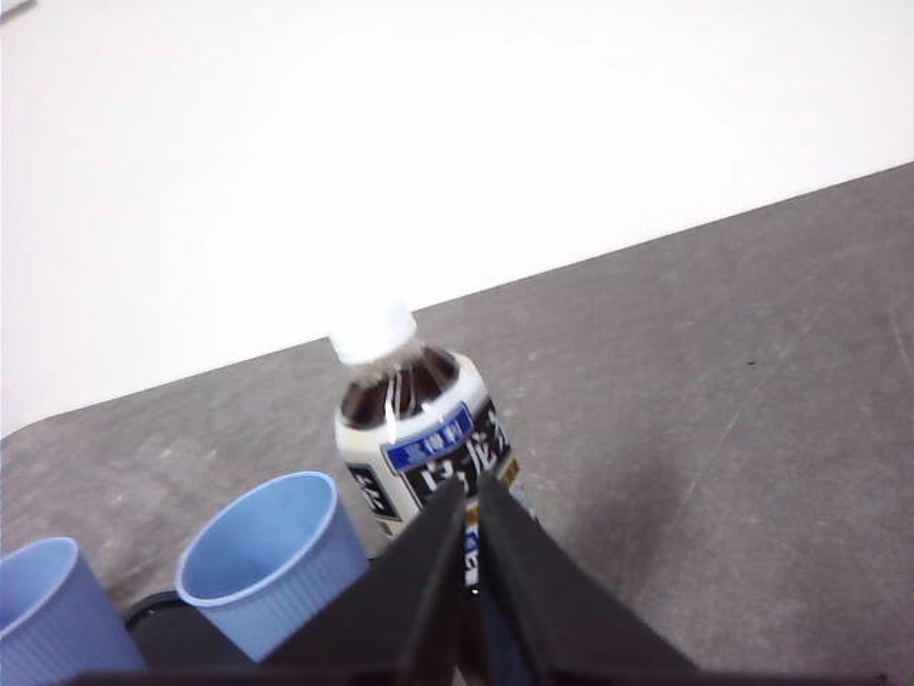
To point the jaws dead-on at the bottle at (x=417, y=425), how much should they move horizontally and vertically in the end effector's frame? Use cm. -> left: 1.8 cm, down: 3.5 cm
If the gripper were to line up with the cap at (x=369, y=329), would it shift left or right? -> left
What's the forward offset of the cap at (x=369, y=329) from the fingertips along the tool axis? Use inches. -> 4.2 in
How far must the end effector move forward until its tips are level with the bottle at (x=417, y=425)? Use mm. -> 92 mm
